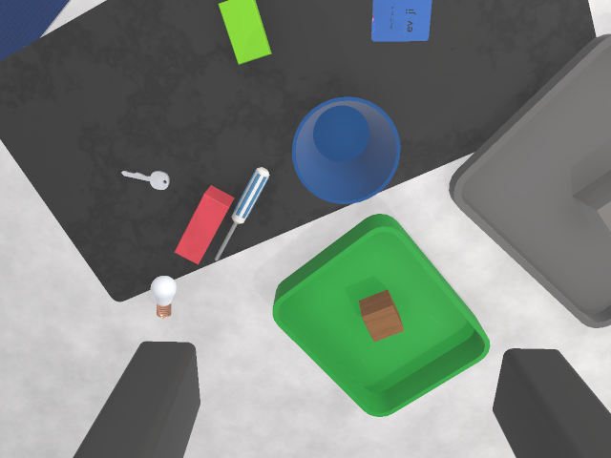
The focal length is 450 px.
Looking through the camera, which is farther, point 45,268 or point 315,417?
point 315,417

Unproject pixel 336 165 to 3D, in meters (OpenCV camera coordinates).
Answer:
(0.032, -0.065, 0.463)

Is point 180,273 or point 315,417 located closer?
point 180,273

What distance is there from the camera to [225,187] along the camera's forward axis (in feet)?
1.609

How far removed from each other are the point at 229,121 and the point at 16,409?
19.54 inches

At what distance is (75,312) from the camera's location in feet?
1.822

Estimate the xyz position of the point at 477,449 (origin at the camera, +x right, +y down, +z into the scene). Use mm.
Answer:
(234, 300, 618)

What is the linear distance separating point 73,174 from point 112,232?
0.075 metres

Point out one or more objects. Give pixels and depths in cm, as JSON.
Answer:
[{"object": "block", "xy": [244, 30], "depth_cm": 41.5}, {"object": "cube", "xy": [381, 316], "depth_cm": 49.9}, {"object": "key", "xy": [153, 178], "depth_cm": 48.6}, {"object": "tray", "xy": [345, 334], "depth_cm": 55.2}, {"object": "bulb", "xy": [163, 295], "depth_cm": 51.0}, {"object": "cup", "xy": [346, 150], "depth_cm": 46.8}]

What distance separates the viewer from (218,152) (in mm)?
477

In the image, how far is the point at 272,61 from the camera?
44.2 centimetres

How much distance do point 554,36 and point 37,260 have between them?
596mm

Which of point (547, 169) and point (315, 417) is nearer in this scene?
point (547, 169)

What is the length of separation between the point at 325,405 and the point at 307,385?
0.125 ft

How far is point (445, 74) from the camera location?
442mm

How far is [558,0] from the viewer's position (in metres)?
0.416

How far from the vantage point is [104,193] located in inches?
19.56

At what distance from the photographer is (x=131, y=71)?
0.449 meters
